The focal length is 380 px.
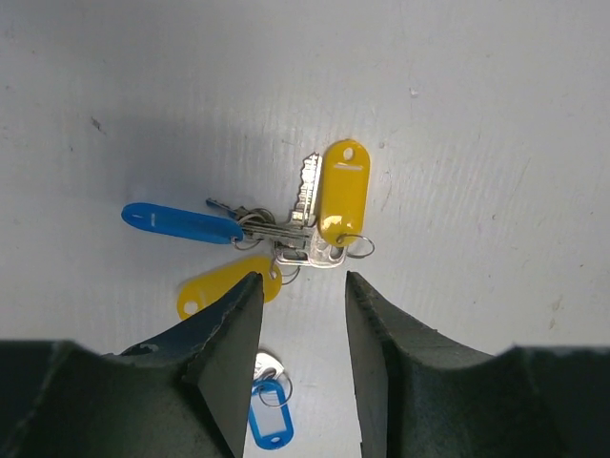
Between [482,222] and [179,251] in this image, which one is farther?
[482,222]

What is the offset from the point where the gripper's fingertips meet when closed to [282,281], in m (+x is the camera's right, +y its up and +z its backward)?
(-0.011, -0.006, -0.032)

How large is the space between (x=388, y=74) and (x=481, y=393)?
0.502 feet

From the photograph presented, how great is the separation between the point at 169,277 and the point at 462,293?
0.513 ft

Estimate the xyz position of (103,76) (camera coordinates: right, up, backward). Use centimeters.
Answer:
(-7.6, 5.9, -14.0)

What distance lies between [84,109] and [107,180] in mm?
28

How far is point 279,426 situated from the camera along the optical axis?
206mm

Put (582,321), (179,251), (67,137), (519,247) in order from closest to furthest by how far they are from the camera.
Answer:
(67,137), (179,251), (519,247), (582,321)

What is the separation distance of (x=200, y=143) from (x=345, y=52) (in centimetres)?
7.2

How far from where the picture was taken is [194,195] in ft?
0.53

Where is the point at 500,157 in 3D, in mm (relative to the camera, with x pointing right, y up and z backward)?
(100, 38, -191)

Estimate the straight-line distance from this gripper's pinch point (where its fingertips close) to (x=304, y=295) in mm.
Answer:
39

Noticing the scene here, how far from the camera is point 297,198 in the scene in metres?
0.17

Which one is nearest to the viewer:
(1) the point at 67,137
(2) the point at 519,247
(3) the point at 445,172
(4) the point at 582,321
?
(1) the point at 67,137

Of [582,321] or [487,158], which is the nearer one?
[487,158]

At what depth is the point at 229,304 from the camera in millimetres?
104

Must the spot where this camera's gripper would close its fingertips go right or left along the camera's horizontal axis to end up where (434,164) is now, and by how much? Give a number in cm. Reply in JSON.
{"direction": "right", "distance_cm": 6.3}

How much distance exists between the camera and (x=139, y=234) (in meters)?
0.16

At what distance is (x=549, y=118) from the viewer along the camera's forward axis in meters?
0.19

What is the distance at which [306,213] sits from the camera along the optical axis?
172mm

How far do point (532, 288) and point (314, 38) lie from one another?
0.19 meters

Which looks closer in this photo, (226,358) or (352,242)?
(226,358)

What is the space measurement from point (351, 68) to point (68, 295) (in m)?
0.16

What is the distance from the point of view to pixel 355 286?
0.12 m

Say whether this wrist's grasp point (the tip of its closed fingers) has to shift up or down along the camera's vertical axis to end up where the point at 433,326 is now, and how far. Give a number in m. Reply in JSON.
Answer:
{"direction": "down", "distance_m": 0.035}

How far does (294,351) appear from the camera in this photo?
0.19 metres

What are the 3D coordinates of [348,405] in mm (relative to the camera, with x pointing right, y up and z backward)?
(24, -98, -211)
